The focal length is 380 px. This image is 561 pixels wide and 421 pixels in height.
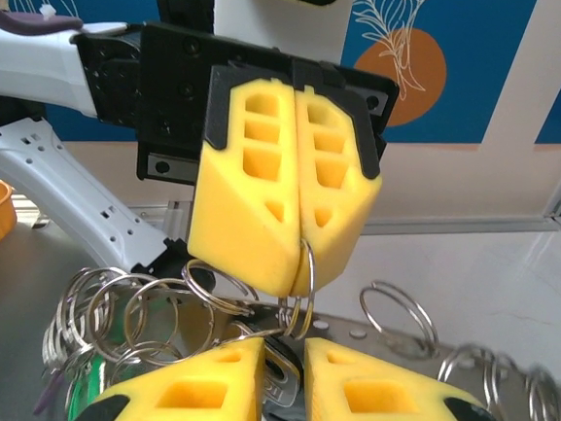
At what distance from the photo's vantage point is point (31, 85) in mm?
281

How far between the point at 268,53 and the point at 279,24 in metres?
0.023

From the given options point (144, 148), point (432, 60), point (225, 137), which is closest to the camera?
point (225, 137)

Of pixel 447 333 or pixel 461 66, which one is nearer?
pixel 447 333

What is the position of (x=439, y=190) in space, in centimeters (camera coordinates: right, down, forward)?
(32.0, -4.1, 76.5)

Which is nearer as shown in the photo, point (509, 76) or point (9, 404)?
point (9, 404)

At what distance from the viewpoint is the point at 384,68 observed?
606mm

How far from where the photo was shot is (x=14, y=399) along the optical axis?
407 mm

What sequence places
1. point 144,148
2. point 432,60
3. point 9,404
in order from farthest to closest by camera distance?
point 432,60 > point 9,404 > point 144,148

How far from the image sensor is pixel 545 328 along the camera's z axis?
1.728 feet

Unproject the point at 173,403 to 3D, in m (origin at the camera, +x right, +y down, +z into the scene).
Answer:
(-0.020, 0.036, 0.070)

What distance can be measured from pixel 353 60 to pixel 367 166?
540 millimetres

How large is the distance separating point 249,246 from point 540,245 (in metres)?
0.758

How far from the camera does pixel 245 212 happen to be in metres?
0.088

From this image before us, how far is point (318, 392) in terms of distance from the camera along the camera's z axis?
0.218ft

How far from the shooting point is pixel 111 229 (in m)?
0.373

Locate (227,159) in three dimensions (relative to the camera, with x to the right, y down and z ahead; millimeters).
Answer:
(-13, -12, 93)

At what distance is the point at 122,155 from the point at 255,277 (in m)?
0.634

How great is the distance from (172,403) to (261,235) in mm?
38

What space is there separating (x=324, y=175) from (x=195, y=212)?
36 mm

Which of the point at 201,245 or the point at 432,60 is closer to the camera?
the point at 201,245

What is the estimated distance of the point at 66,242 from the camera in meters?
0.611

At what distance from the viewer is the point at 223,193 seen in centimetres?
9.2
